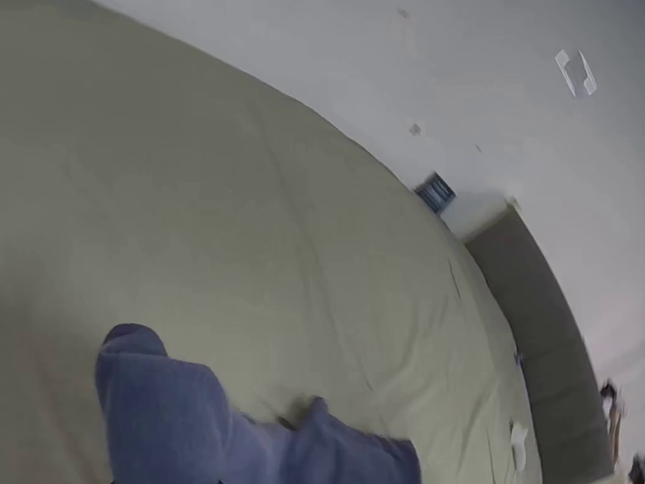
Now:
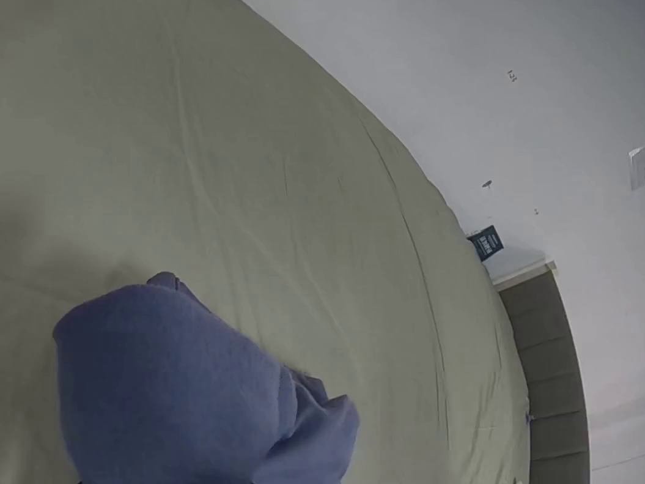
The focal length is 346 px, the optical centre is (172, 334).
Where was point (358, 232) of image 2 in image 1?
[162, 147]
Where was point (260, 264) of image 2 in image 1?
[12, 166]
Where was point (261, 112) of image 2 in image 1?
[69, 83]
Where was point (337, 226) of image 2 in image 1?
[128, 142]
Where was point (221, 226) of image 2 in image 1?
out of view
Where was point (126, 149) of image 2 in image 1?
out of view
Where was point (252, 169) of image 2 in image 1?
[33, 116]
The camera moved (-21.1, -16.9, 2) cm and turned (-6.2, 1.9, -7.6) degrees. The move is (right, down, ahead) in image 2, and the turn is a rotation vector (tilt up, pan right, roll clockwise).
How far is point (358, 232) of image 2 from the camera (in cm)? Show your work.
In image 1: (162, 147)
Lens distortion: too large to triangulate
Estimated depth ≈ 36.3 cm
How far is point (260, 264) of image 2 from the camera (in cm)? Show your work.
In image 1: (12, 166)
Lens distortion: too large to triangulate
Estimated depth ≈ 25.3 cm
